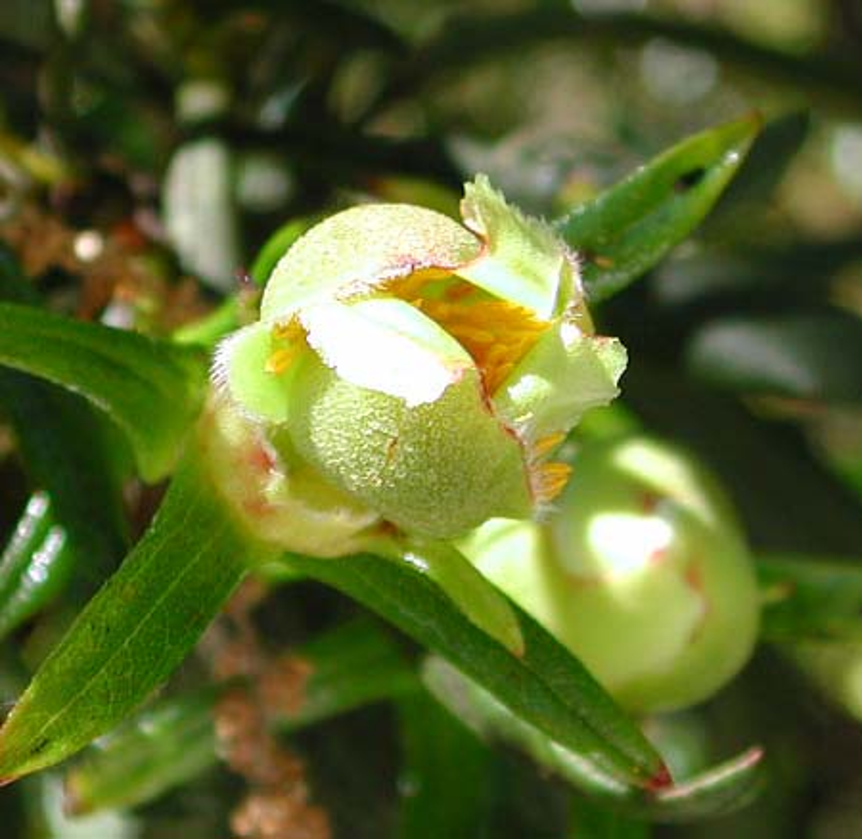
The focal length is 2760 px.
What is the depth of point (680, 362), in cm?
18.1
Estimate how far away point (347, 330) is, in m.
0.117
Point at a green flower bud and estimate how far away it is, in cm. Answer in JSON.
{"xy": [422, 362], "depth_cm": 11.4}
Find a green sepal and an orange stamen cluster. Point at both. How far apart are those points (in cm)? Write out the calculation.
Green sepal: pixel (410, 451), depth ≈ 11.7 cm
Orange stamen cluster: pixel (483, 328), depth ≈ 12.2 cm
Gap in the image plane ≈ 0.6 cm
Depth gap = 12.2 - 11.7 = 0.5 cm
Straight-line distance = √(gap in the image plane² + depth gap²) = √(0.6² + 0.5²) = 0.8 cm
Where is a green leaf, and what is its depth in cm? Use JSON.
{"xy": [500, 669], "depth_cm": 13.1}
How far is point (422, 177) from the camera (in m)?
0.180
